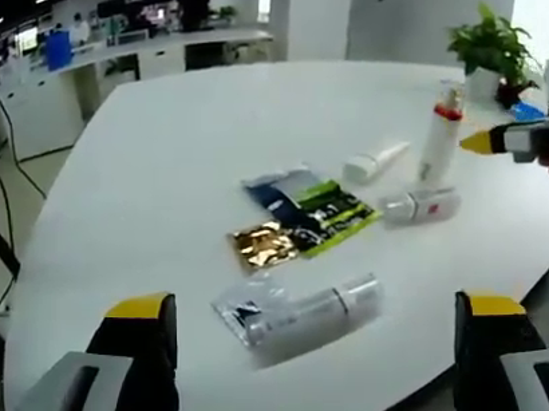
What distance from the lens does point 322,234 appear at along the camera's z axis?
1.054 ft

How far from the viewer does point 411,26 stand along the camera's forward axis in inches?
88.95

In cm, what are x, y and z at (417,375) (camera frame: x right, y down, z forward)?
(11.2, 14.7, 18.5)

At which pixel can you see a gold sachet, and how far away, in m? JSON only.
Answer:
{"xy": [264, 245], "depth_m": 0.312}

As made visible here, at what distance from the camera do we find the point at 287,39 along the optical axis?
2457mm

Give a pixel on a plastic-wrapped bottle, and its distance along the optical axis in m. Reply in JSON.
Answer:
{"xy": [305, 316], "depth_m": 0.215}

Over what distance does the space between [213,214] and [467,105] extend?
88.0 cm

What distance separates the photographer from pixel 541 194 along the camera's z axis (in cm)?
35.2

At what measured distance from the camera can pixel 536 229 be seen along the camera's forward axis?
291mm

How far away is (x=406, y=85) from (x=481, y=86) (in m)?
0.304

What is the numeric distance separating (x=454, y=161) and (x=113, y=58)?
254.8 cm

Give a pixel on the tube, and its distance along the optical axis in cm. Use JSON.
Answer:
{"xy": [372, 162], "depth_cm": 39.8}

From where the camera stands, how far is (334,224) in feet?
1.095

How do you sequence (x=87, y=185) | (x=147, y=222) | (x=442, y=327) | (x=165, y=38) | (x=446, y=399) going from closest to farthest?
(x=446, y=399), (x=442, y=327), (x=147, y=222), (x=87, y=185), (x=165, y=38)

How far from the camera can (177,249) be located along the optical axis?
0.309m

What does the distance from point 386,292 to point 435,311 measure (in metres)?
0.055

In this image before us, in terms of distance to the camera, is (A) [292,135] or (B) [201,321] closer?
(B) [201,321]

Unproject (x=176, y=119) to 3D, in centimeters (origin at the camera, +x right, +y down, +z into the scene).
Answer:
(-23.1, -19.1, 60.6)

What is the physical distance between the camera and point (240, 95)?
0.726 meters

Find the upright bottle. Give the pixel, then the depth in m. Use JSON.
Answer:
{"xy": [438, 134], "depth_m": 0.324}

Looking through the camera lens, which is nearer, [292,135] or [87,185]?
[87,185]
